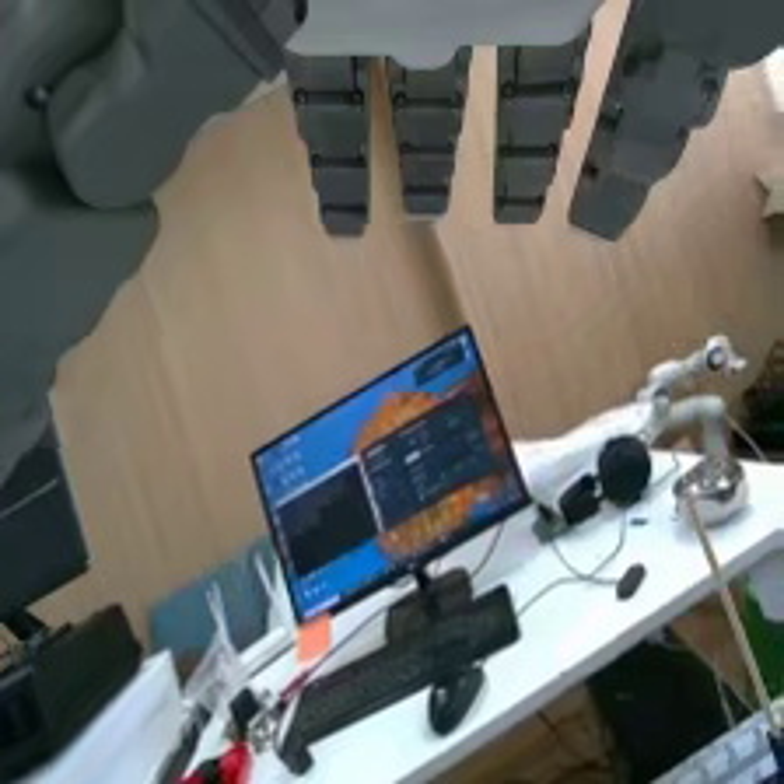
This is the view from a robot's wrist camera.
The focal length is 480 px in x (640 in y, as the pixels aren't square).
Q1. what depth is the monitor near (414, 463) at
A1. 41.7 inches, roughly.

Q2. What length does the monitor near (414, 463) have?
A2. around 21.1 inches

